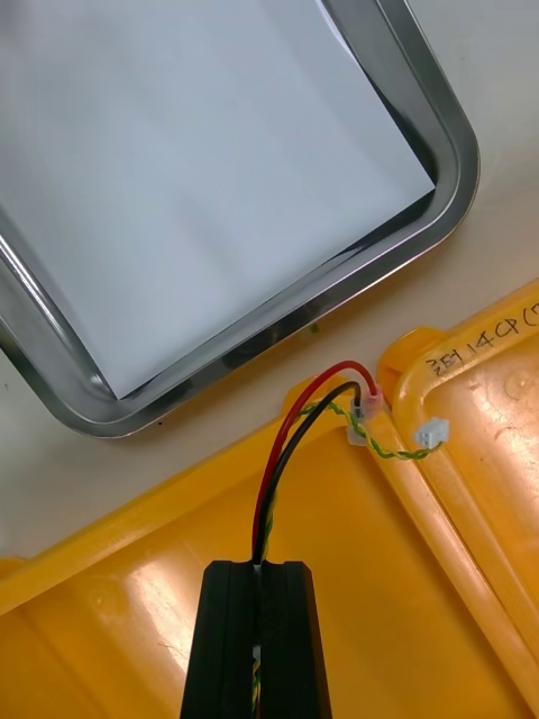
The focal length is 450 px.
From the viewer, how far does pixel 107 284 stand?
0.838 feet

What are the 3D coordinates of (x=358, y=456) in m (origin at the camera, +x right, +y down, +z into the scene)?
(0.060, 0.060, 0.271)

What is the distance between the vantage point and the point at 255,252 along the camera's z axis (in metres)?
0.245

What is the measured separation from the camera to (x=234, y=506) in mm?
282

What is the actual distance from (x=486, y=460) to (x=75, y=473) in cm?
25.8

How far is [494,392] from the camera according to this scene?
10.15 inches

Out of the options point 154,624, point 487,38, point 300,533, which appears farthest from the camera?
point 154,624

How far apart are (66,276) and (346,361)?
17.0 centimetres

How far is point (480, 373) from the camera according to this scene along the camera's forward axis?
0.256 meters

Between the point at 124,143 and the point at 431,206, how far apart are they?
0.165 m

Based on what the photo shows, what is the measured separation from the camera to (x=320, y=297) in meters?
0.223

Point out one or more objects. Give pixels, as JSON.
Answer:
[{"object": "cable", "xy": [272, 483]}]

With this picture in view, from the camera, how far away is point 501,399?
0.258m

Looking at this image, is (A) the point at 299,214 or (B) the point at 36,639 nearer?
(A) the point at 299,214

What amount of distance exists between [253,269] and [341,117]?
3.54 inches

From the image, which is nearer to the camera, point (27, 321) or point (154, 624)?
point (27, 321)

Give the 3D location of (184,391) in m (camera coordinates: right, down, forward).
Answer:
(-0.040, 0.017, 0.239)

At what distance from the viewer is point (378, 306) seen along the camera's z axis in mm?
253
